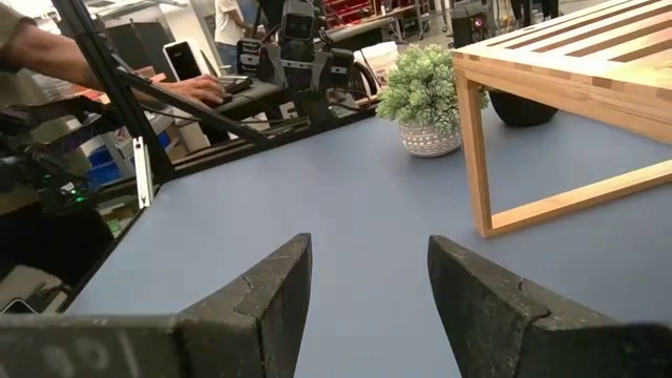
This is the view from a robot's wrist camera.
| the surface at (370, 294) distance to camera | 313 mm. |
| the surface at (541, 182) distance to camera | 379 mm. |
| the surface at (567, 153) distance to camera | 415 mm. |
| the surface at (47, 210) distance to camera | 862 mm. |
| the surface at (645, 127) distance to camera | 128 mm. |
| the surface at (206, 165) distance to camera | 805 mm. |
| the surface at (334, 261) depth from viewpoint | 367 mm. |
